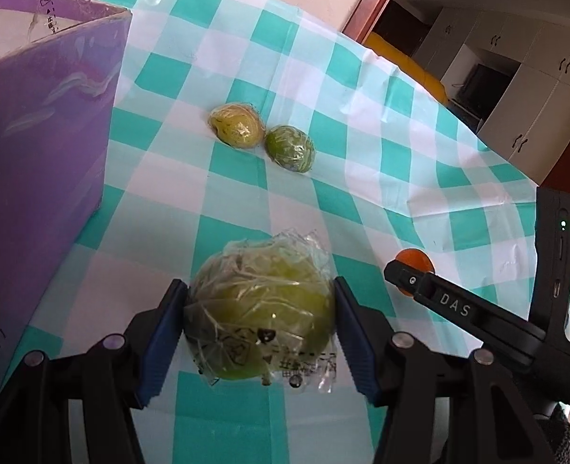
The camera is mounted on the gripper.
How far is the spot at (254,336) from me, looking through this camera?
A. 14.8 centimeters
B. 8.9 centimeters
B
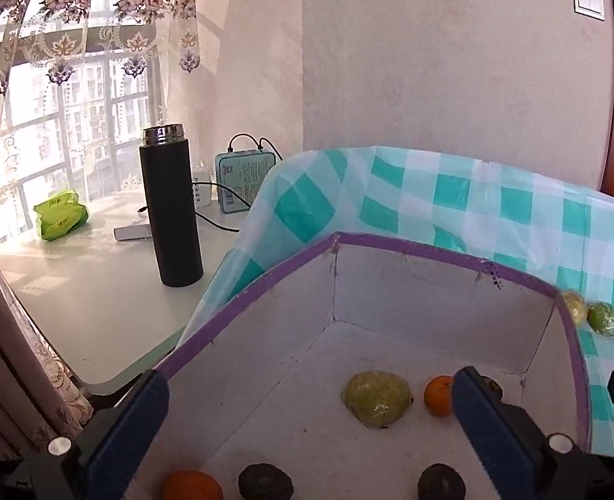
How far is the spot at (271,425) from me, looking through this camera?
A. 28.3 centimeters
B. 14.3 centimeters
A
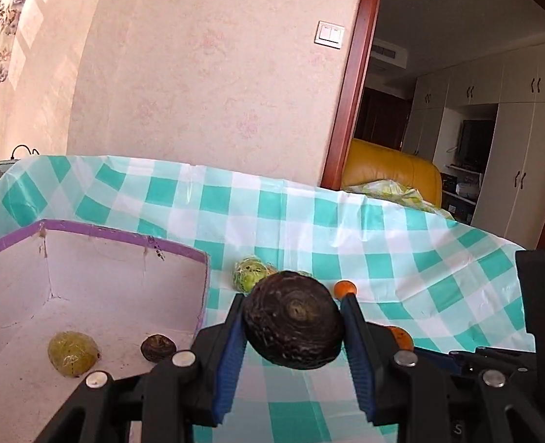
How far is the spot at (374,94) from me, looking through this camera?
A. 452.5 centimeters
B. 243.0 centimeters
A
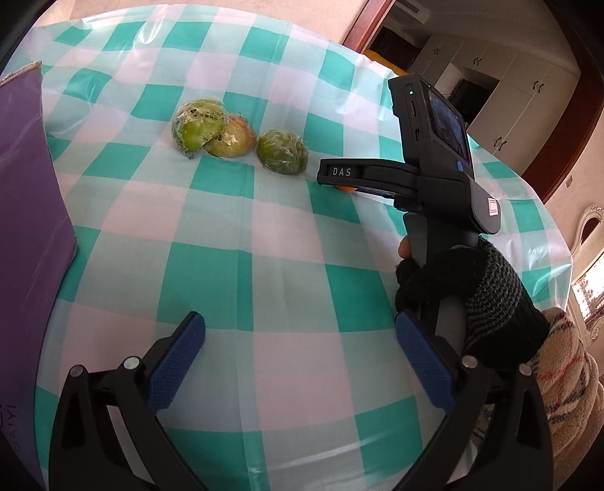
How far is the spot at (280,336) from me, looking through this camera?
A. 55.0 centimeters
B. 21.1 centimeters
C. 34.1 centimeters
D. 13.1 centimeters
D
